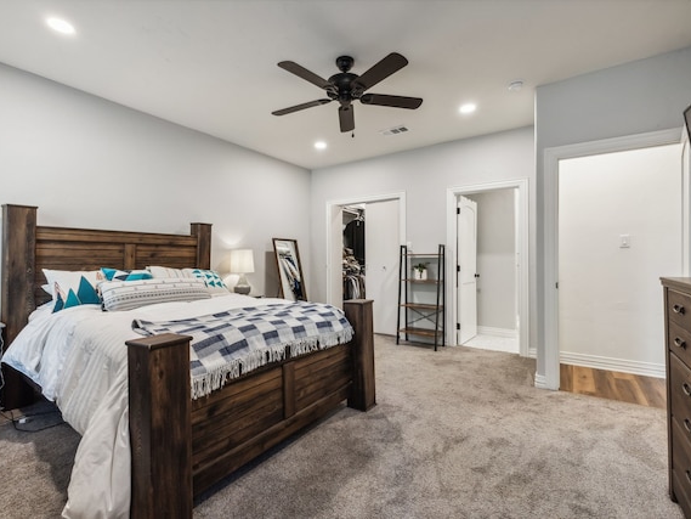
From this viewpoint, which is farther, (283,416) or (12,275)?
(12,275)

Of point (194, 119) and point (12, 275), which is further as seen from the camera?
point (194, 119)

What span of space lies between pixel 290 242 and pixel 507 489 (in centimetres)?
429

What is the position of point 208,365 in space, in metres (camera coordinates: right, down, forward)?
(-0.65, 0.50, 1.64)

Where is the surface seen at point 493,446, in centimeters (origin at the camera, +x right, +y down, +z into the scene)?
(90, 115, 217)

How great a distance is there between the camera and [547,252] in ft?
10.1

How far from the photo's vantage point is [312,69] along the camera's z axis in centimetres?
289

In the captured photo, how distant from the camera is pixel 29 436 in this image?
223cm

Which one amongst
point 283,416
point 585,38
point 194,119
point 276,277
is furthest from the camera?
point 276,277

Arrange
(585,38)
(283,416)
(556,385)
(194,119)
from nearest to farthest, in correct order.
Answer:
(283,416), (585,38), (556,385), (194,119)

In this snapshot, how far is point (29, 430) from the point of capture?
231 cm

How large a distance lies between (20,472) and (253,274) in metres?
3.24

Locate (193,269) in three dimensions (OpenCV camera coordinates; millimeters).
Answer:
(-1668, 107, 3789)

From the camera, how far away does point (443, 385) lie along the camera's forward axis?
3.20 metres

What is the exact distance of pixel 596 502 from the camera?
1683 millimetres

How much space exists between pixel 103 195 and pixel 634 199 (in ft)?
17.1

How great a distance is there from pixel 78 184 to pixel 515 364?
15.5 ft

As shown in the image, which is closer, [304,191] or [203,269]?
[203,269]

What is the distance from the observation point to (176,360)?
1.41 m

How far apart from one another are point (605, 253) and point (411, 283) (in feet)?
7.33

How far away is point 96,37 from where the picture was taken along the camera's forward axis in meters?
2.40

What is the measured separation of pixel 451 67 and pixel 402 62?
90 cm

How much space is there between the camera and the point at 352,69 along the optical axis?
2878 mm
